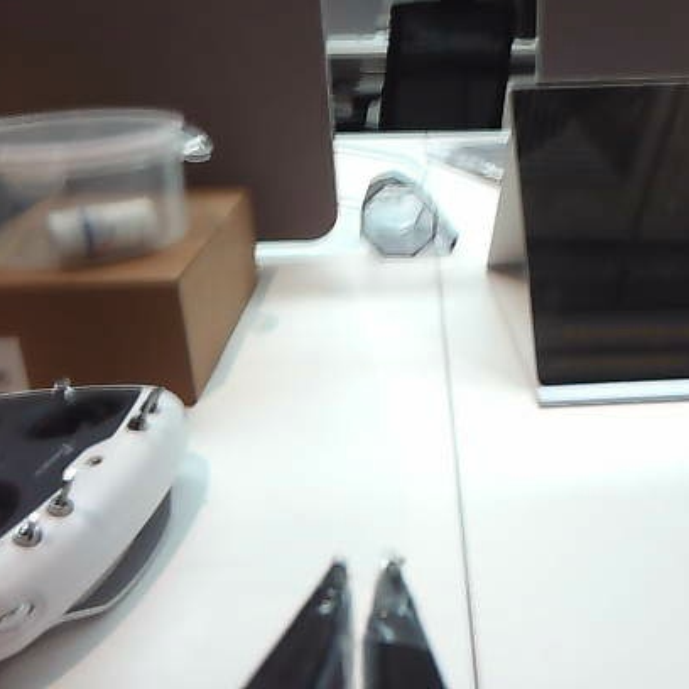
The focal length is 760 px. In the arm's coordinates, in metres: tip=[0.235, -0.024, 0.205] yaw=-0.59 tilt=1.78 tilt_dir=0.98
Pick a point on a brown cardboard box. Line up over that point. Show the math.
Brown cardboard box: at (151, 318)
Where the gripper would land: below the picture
Offset right in the picture ≈ -0.180 m
Offset up in the picture ≈ 0.386 m
Picture right, in the arm's axes = (cos(yaw), sin(yaw)) = (cos(-0.59), sin(-0.59)) = (0.831, -0.556)
Picture up, in the arm's axes = (-sin(yaw), cos(yaw)) = (0.556, 0.831)
Move = offset right * picture right + offset up * picture up = -0.180 * (0.831, -0.556) + 0.386 * (0.556, 0.831) = (0.065, 0.421) m
New position = tip + move = (0.235, -0.024) + (0.065, 0.421) = (0.300, 0.397) m
Distance to move = sqrt(0.065^2 + 0.421^2) = 0.426 m
Lined up before the move (within 0.02 m)? 0.426 >= 0.02, so no
